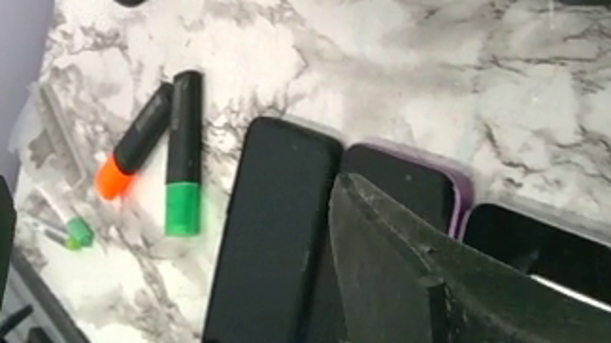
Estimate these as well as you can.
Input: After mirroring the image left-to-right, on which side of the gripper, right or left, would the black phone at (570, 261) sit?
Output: Left
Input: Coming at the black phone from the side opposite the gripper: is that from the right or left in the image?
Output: Right
